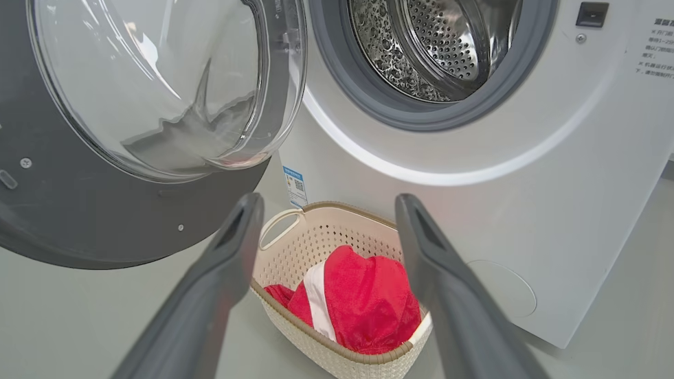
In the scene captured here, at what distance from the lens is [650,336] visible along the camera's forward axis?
50.2cm

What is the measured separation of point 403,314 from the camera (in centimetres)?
47.3

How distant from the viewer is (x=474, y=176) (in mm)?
423

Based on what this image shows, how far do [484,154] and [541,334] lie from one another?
265mm

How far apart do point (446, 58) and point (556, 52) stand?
0.45 metres

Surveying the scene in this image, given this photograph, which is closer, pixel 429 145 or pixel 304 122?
pixel 429 145

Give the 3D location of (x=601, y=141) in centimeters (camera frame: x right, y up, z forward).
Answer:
(23.4, 4.3, 30.8)

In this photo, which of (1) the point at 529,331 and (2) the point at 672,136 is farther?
(1) the point at 529,331

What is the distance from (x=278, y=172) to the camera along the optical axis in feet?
3.06

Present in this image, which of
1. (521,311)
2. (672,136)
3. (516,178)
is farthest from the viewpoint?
(521,311)

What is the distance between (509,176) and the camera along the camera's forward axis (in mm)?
384

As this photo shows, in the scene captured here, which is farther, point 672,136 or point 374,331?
point 374,331

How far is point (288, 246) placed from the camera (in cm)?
57.2

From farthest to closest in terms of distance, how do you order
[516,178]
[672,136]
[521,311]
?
[521,311] > [516,178] > [672,136]

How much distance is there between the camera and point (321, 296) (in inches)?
18.36

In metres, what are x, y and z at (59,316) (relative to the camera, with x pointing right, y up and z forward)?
(-0.510, -0.235, 0.586)

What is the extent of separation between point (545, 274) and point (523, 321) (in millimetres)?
103

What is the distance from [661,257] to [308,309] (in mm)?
625

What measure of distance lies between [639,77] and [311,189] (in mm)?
509

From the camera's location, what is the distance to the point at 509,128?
14.75 inches

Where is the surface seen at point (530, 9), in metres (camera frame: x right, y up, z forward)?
(0.172, 0.161, 0.300)

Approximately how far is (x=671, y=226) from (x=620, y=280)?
0.21 metres

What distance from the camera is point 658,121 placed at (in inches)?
10.75
